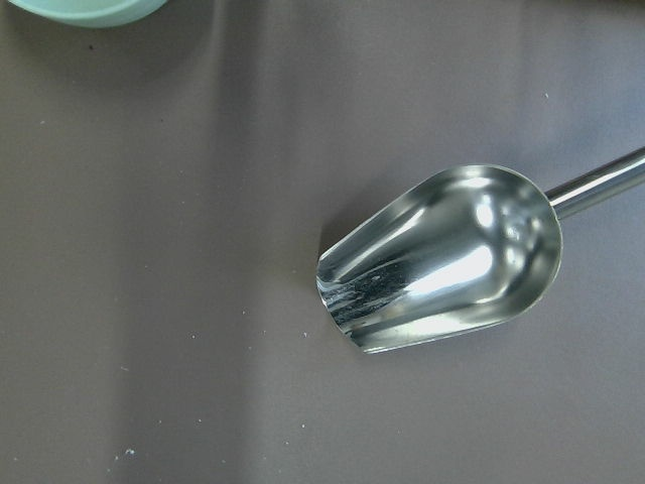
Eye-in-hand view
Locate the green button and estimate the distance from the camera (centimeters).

I can't tell, because I don't see any green button.

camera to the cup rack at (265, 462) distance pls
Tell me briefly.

I can't tell, because I don't see any cup rack.

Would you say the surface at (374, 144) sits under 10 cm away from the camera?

no

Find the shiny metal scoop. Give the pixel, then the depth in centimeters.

(453, 251), 28.6 cm

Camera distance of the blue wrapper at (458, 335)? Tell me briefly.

This photo doesn't show any blue wrapper.

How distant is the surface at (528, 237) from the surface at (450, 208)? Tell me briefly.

The 3D distance between the surface at (450, 208) and the surface at (528, 237) comes to 4.8 cm.

